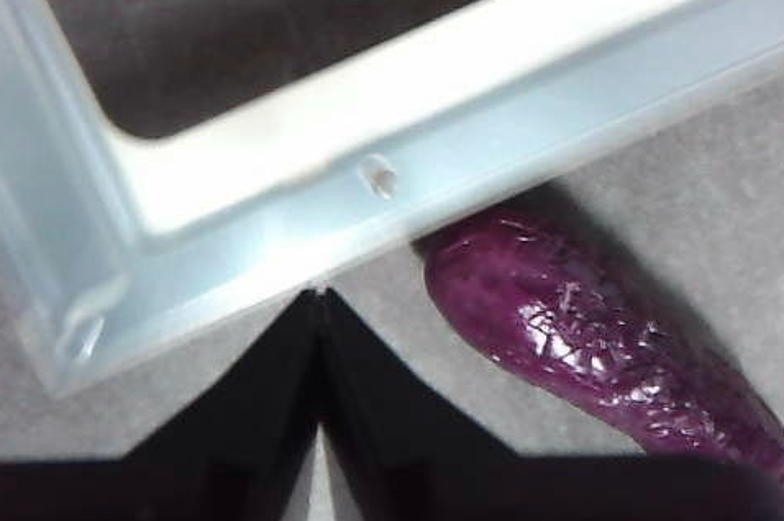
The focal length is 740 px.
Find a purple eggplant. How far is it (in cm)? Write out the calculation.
Pixel: (525, 294)
Opposite edges: (599, 417), (666, 308)
Size in the image = √((666 − 599)² + (417 − 308)²) = 128 px
Actual size ≈ 3.6 cm
Depth = focal length × actual size ÷ size in the image = 740 × 3.6 ÷ 128 = 20.8 cm
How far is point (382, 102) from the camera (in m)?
0.170
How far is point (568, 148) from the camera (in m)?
0.172
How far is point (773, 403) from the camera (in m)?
0.249
